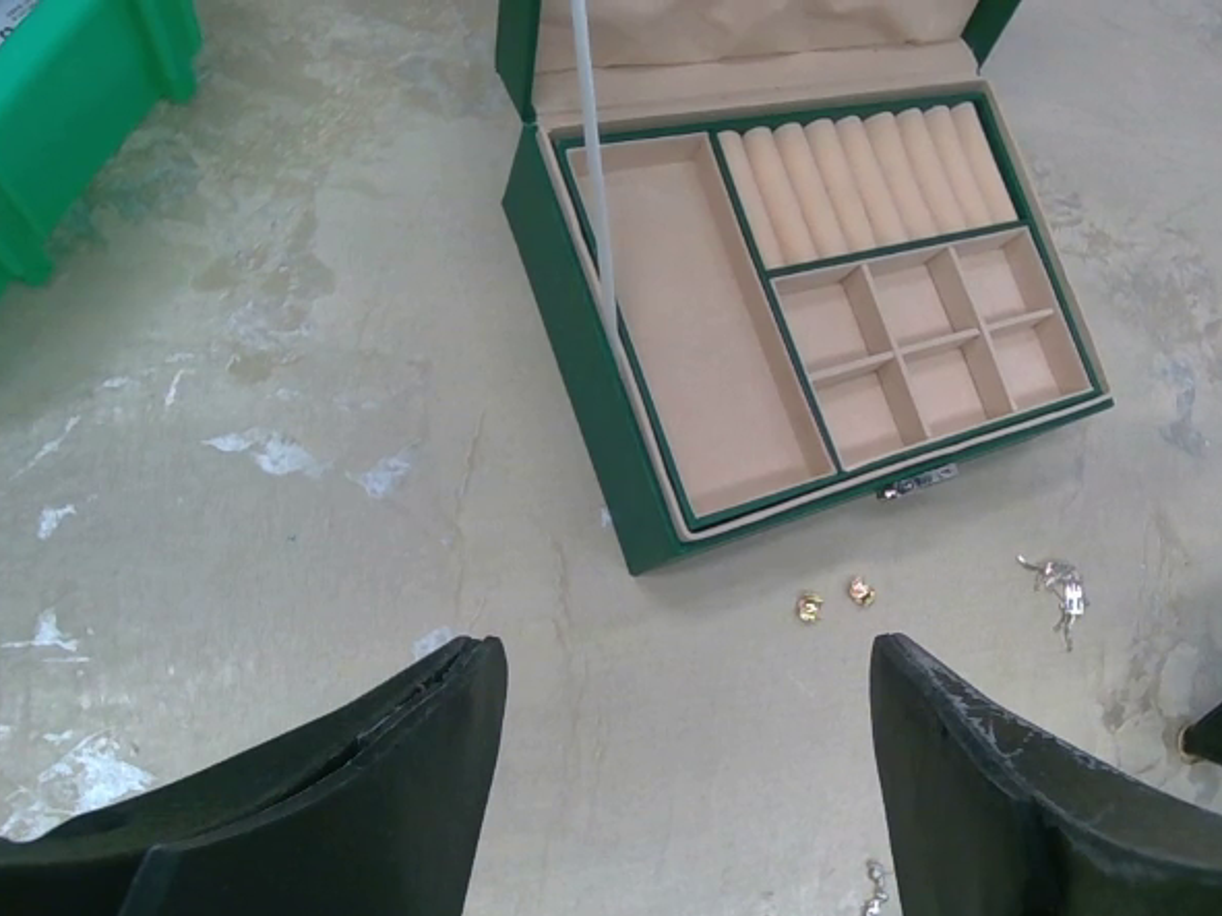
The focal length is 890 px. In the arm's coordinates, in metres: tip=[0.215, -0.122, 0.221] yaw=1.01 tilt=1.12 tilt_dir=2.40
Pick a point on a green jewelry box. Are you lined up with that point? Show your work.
Green jewelry box: at (848, 342)
Going straight down, the gripper lands at: (510, 700)
Offset right in the image ≈ 0.126 m
Offset up in the image ≈ 0.150 m
Image right, in the arm's axes = (cos(yaw), sin(yaw)) = (cos(1.01), sin(1.01)) = (0.532, 0.847)
Image up, in the arm's axes = (-sin(yaw), cos(yaw)) = (-0.847, 0.532)
Move = offset right × image right + offset up × image up = 0.126 × (0.532, 0.847) + 0.150 × (-0.847, 0.532) = (-0.060, 0.187) m
Target = tip + move = (0.215, -0.122) + (-0.060, 0.187) = (0.155, 0.065) m
Length of the move = √((-0.060)² + 0.187²) = 0.196 m
Lined up (within 0.02 m)? 0.196 ≥ 0.02, so no
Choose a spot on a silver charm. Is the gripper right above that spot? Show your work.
Silver charm: at (1055, 573)
Going straight down, the gripper lands at: (510, 700)
Offset right in the image ≈ 0.266 m
Offset up in the image ≈ 0.067 m
Image right, in the arm's axes = (cos(yaw), sin(yaw)) = (cos(1.01), sin(1.01)) = (0.532, 0.847)
Image up, in the arm's axes = (-sin(yaw), cos(yaw)) = (-0.847, 0.532)
Move = offset right × image right + offset up × image up = 0.266 × (0.532, 0.847) + 0.067 × (-0.847, 0.532) = (0.085, 0.261) m
Target = tip + move = (0.215, -0.122) + (0.085, 0.261) = (0.300, 0.139) m
Length of the move = √(0.085² + 0.261²) = 0.274 m
Lined up (within 0.02 m)? 0.274 ≥ 0.02, so no
